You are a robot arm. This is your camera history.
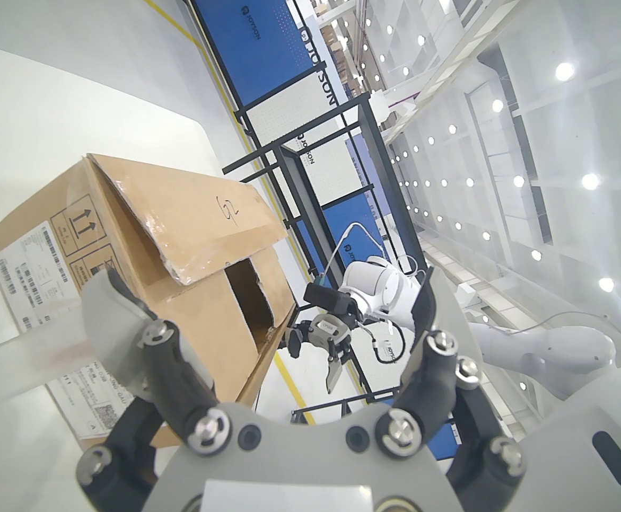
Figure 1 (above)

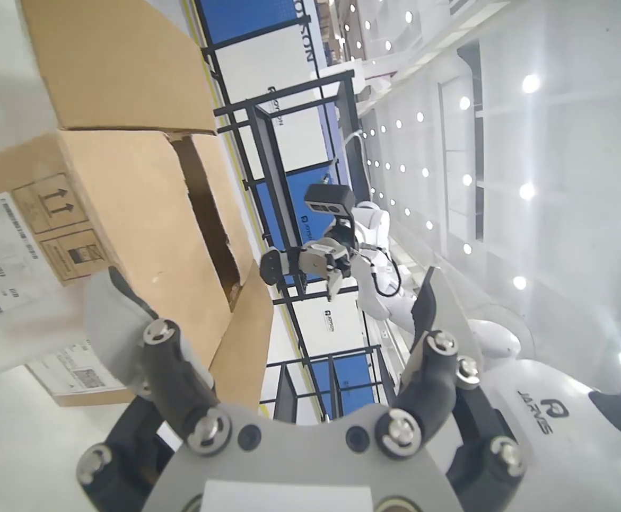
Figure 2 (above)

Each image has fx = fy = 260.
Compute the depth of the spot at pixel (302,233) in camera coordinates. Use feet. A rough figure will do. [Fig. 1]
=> 11 ft
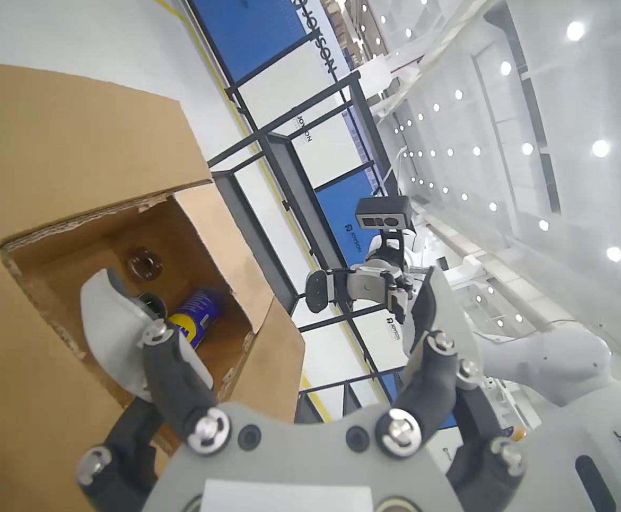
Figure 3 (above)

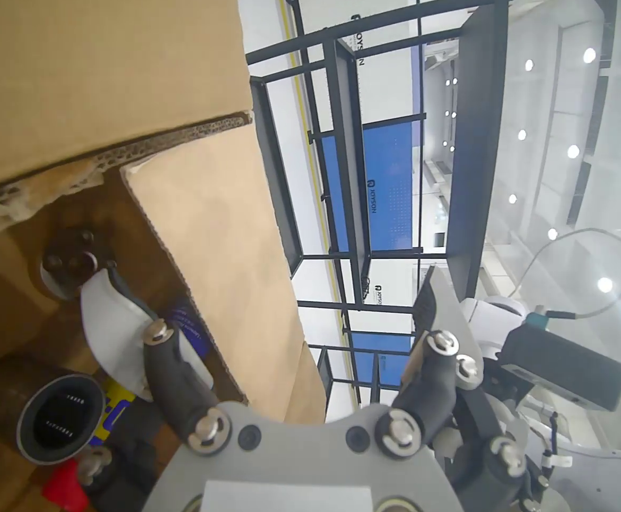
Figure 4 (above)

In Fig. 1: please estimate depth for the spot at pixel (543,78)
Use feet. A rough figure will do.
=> 12 ft
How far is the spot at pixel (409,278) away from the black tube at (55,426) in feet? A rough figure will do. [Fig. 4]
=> 11 ft
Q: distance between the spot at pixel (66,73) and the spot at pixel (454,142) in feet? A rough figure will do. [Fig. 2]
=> 19 ft
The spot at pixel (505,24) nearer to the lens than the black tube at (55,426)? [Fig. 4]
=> no
